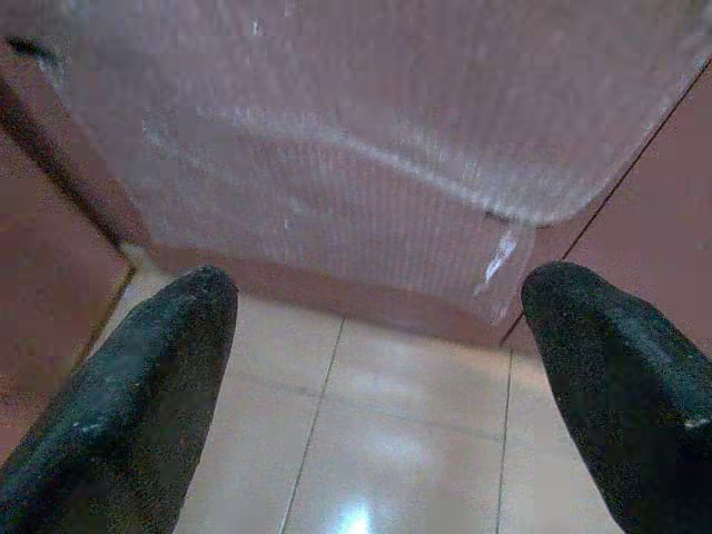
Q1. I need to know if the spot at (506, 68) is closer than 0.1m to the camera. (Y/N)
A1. N

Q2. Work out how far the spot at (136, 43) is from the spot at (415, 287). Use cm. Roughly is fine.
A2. Roughly 38cm

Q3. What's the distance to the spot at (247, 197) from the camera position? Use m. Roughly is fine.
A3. Roughly 0.50m

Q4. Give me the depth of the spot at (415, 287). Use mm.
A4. Roughly 552mm

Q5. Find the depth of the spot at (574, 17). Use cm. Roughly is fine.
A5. Roughly 19cm

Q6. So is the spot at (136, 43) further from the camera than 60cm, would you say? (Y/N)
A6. N

